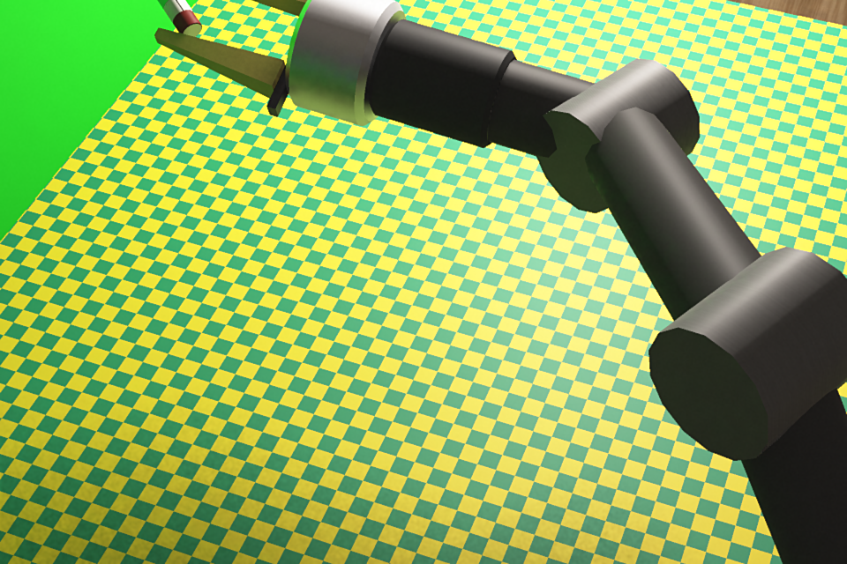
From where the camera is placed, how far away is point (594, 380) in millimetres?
963

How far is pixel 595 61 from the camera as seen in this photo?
3.920 feet

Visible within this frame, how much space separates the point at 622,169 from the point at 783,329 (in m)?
0.19

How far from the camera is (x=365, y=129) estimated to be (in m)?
1.14

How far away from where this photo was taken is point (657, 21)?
1232 millimetres

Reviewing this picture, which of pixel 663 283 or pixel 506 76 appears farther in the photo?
pixel 506 76

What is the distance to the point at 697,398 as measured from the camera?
2.038ft

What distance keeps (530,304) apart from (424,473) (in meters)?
0.16

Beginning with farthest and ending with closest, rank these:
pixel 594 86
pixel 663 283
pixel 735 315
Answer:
pixel 594 86 > pixel 663 283 > pixel 735 315

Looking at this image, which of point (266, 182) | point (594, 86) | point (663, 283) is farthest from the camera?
point (266, 182)

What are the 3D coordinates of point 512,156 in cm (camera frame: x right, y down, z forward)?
(6.7, -9.6, 111.5)

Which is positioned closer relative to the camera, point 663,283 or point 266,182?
point 663,283

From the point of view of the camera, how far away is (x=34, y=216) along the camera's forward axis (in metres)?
1.07

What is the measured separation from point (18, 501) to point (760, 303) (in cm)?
49.9

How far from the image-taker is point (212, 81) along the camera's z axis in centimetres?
117.6

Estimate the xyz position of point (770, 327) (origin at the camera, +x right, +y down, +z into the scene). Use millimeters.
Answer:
(142, 19, 598)

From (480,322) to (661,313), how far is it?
0.408 feet

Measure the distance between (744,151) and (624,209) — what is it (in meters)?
0.40

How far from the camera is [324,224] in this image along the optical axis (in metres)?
1.06

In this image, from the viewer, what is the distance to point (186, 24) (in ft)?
2.91

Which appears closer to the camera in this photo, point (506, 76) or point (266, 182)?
point (506, 76)

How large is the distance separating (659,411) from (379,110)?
0.27 meters

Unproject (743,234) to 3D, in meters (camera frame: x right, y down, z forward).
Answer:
(0.149, -0.022, 0.685)
